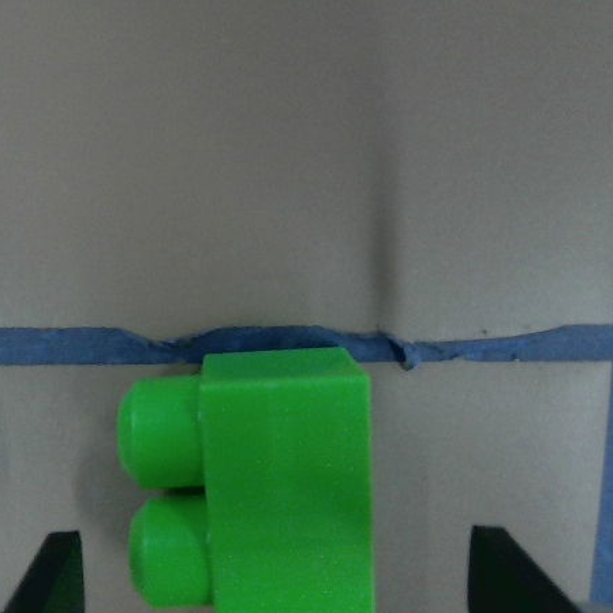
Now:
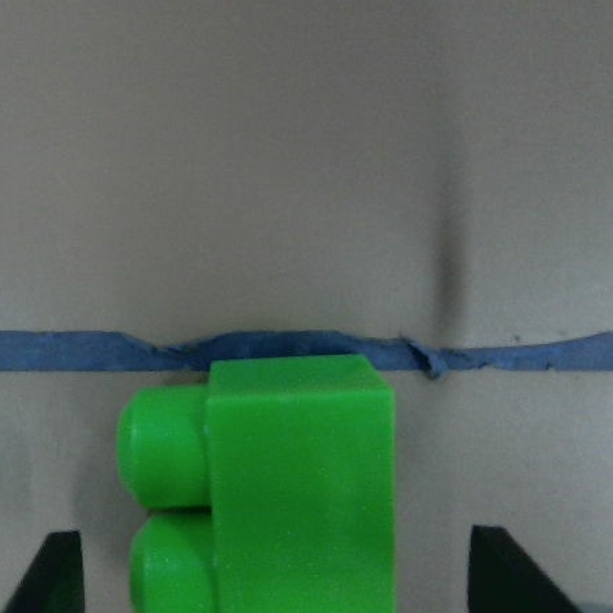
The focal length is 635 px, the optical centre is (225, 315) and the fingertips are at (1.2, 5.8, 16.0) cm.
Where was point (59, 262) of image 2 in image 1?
[63, 264]
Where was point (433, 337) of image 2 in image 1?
[408, 331]
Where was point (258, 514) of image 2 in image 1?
[248, 493]
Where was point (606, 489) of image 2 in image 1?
[570, 471]
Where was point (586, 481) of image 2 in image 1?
[551, 463]
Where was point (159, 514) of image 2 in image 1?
[156, 494]
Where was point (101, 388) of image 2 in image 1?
[102, 380]
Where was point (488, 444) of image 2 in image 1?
[459, 429]
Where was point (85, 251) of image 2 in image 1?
[87, 254]
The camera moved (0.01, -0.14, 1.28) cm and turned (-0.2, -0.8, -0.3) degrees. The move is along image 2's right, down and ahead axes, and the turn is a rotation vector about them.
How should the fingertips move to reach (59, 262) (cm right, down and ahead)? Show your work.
Match in image 1: (63, 264)
Lens distortion: small
Without the rotation = (63, 264) rotated by (0.2, 0.8, 0.3) degrees = (73, 261)
Shift in x = 73 − 59 = 14 px
Pixels from centre = 73 − 225 = -152 px
Depth = (focal length × move right − pixels from centre × move ahead) ÷ shift = (635 × 0.01 − (-152) × 1.28) ÷ 14 = (6.35 − (-194.56)) ÷ 14 = 200.91 ÷ 14 = 14.4 cm
Right of the camera = (x − centre x) × depth ÷ focal length = (59 − 225) × 14.4 ÷ 635 = -3.8 cm
Down from the camera = (y − centre y) × depth ÷ focal length = (262 − 315) × 14.4 ÷ 635 = -1.2 cm
From the fingertips = (right, down, depth) − fingertips = (-3.8, -1.2, 14.4) − (1.2, 5.8, 16.0) = (-5.0, -7.0, -1.6) cm
Between the fingers? no
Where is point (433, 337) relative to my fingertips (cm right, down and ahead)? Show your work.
Match in image 1: (408, 331)
Lens distortion: small
Without the rotation = (408, 331) rotated by (0.2, 0.8, 0.3) degrees = (418, 330)
Shift in x = 418 − 433 = -15 px
Pixels from centre = 418 − 225 = 193 px
Depth = (focal length × move right − pixels from centre × move ahead) ÷ shift = (635 × 0.01 − 193 × 1.28) ÷ (-15) = (6.35 − 247.04) ÷ (-15) = -240.69 ÷ (-15) = 16.0 cm
Right of the camera = (x − centre x) × depth ÷ focal length = (433 − 225) × 16.0 ÷ 635 = 5.2 cm
Down from the camera = (y − centre y) × depth ÷ focal length = (337 − 315) × 16.0 ÷ 635 = 0.6 cm
From the fingertips = (right, down, depth) − fingertips = (5.2, 0.6, 16.0) − (1.2, 5.8, 16.0) = (4.0, -5.2, 0.0) cm
Between the fingers? no
